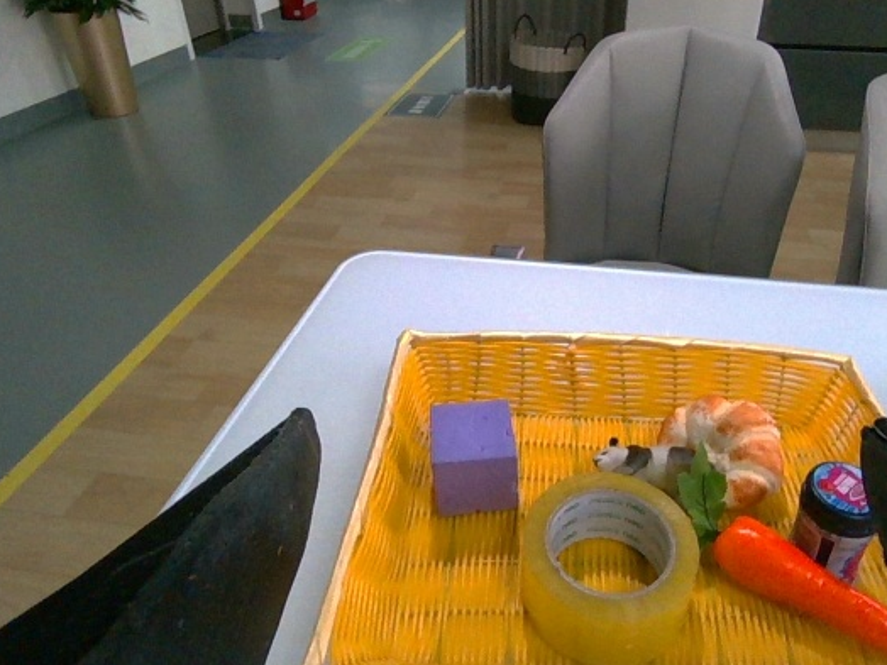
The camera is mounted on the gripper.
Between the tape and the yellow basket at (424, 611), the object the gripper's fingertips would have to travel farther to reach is the yellow basket.
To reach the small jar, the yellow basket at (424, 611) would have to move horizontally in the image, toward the right.
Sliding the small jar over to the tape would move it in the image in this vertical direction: down.
